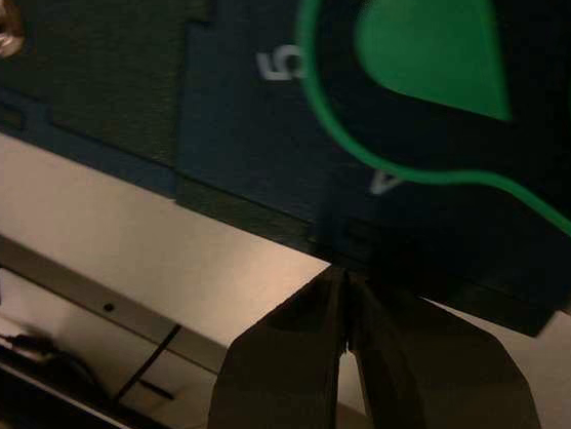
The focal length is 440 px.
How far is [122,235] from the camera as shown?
0.262 meters

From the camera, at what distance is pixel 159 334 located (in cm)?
44.6

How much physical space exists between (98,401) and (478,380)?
0.358 m

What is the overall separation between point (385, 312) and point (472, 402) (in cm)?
2.9

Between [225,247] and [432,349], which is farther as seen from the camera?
[225,247]

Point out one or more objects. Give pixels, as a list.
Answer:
- green knob (437, 39)

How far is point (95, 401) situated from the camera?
0.355 metres

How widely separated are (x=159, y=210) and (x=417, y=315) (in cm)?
17.9

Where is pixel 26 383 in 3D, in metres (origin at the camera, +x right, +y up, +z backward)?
(-0.199, -0.130, -0.352)

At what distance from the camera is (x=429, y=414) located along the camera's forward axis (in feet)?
0.223

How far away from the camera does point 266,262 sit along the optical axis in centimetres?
23.6

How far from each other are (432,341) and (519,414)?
0.73 inches

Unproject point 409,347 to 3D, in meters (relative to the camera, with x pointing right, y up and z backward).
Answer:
(0.023, -0.024, -0.079)

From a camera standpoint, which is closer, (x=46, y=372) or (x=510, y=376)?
(x=510, y=376)

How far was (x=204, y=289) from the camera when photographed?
0.863 feet

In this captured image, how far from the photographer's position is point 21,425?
33.0cm

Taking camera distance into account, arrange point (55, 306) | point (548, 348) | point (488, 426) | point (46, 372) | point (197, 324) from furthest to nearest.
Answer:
point (55, 306), point (46, 372), point (197, 324), point (548, 348), point (488, 426)

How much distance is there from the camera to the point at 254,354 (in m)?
0.080
